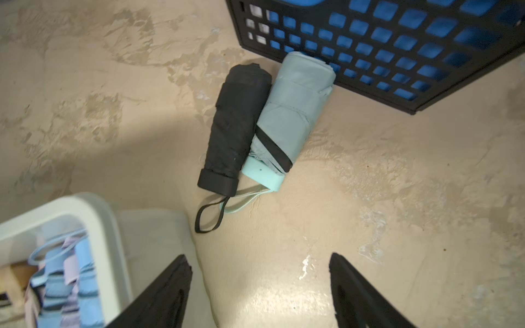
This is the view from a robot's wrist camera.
**Question:** depth from camera for the storage box at (x=85, y=204)
Answer in inches. Tell me briefly.
**Answer:** Depth: 5.0 inches.

**Question:** depth from camera for the black umbrella at (x=236, y=125)
Answer in inches. Tell me briefly.
**Answer:** Depth: 9.1 inches.

**Question:** left or right to line up w/ the black umbrella at (x=236, y=125)? Tell me briefly.
**Answer:** Hmm, left.

**Question:** I need to point straight at the storage box at (x=85, y=204). How much left/right, how much up/down? Answer in inches. Tell me briefly.
**Answer:** Correction is 4.8 inches left and 0.3 inches up.

**Question:** The black umbrella at (x=236, y=125) - up or down from the gripper axis in the wrist image? Tell me briefly.
**Answer:** I'd say up.

